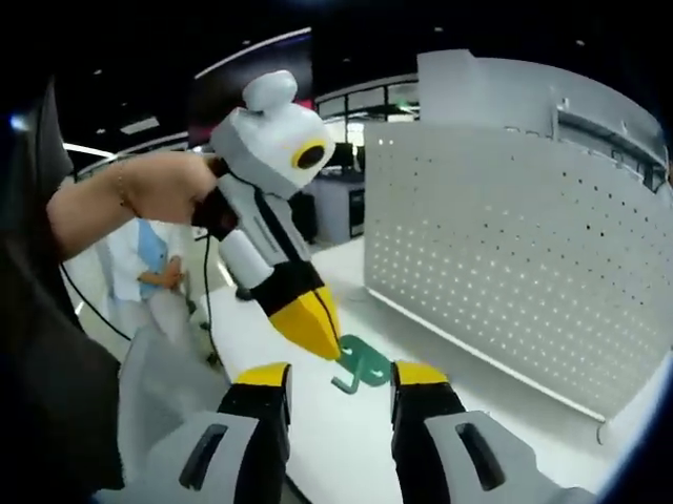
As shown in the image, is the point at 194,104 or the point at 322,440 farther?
the point at 194,104

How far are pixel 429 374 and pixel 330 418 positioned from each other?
24.4 cm

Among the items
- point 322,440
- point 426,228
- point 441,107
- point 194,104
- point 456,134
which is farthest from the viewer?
point 441,107

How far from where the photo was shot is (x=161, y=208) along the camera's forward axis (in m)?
0.139

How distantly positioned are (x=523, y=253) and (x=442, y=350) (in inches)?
8.78

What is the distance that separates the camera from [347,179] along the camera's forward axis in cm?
244.3

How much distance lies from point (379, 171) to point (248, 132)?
12.31 inches

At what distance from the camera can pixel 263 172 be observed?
0.129 metres

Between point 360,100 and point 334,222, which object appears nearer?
point 334,222

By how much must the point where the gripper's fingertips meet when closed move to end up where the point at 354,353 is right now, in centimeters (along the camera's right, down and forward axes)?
(-0.2, 0.6, 0.9)

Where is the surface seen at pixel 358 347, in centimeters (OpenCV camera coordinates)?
(1.1, 5.7, 13.8)

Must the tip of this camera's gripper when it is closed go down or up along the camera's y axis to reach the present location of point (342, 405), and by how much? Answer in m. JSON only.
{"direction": "down", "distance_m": 0.156}

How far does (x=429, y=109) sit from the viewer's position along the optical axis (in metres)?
2.094

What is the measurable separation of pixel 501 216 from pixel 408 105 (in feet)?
12.176

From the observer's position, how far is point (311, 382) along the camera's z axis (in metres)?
0.309

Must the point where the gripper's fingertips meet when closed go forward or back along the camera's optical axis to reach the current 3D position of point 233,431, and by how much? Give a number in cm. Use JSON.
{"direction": "back", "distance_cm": 8.5}

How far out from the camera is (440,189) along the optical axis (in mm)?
306

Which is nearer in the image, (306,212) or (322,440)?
(322,440)

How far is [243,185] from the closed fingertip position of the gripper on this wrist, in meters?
0.127

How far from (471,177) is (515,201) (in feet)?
0.237

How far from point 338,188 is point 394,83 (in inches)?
98.90

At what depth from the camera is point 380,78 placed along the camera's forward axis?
290.9 cm

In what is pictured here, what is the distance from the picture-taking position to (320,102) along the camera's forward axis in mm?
4156

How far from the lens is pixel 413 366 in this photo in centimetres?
9.5

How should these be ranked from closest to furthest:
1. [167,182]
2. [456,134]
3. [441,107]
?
[167,182] → [456,134] → [441,107]

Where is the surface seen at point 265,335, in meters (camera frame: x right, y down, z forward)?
(-0.146, 0.147, 0.398)

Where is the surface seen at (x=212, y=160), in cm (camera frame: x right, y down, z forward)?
(-9.0, -7.0, 12.7)
